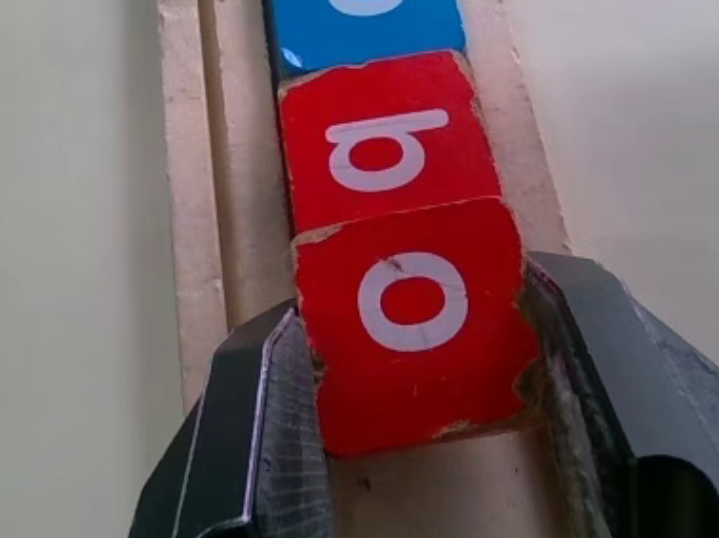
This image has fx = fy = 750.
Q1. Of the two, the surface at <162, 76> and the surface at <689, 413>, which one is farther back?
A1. the surface at <162, 76>

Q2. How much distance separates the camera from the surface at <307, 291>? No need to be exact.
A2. 4 inches

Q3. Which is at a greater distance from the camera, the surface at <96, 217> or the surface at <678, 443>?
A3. the surface at <96, 217>

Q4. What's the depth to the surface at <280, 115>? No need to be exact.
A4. 5 inches

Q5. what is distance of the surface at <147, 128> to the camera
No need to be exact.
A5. 5 inches

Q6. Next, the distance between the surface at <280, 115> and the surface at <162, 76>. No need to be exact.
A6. 1 inch

